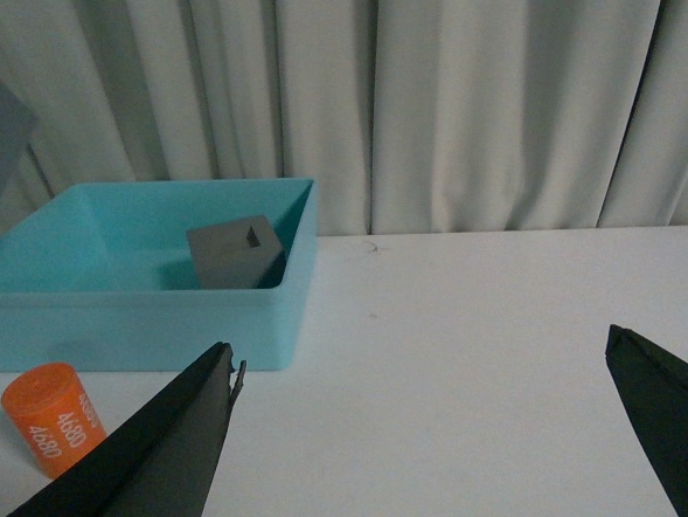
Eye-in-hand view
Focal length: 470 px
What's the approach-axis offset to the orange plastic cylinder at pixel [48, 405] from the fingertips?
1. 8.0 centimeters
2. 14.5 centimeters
2
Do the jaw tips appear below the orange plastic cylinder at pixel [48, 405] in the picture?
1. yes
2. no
2
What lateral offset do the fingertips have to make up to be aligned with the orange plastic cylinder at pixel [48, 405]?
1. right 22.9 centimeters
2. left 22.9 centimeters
2
